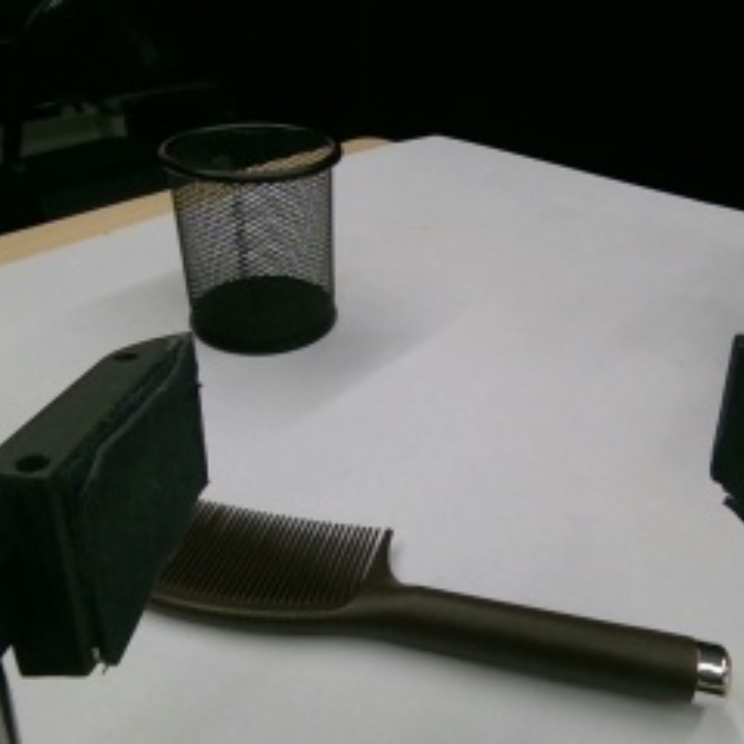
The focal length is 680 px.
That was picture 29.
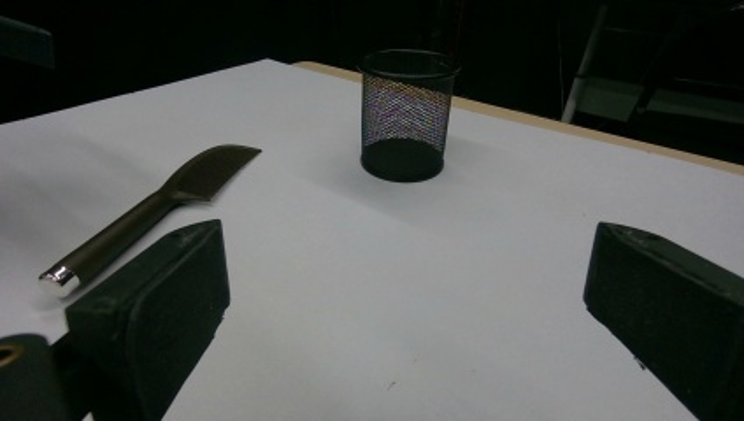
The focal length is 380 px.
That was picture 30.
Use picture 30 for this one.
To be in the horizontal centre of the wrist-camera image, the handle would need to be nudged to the right.
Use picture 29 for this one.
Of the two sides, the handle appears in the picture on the right.
